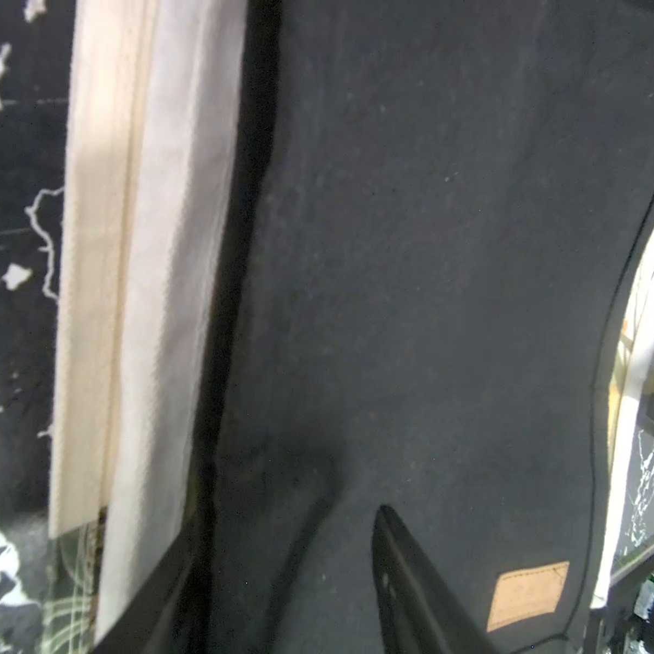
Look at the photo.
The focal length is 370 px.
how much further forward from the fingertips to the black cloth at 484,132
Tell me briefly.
Estimated 5.7 cm.
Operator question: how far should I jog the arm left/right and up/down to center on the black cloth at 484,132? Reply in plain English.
5.5 cm to the right and 8.5 cm up, then it's aligned.
